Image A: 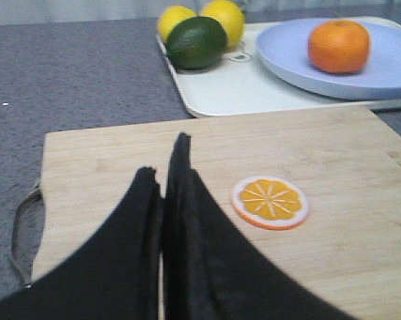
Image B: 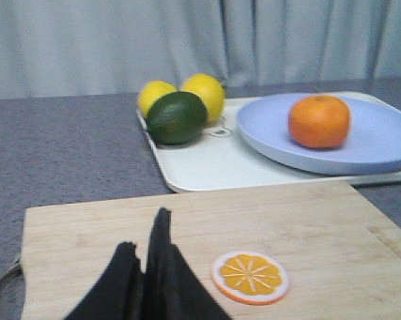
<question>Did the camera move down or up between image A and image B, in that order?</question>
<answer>up</answer>
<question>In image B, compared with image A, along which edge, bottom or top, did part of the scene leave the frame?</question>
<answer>bottom</answer>
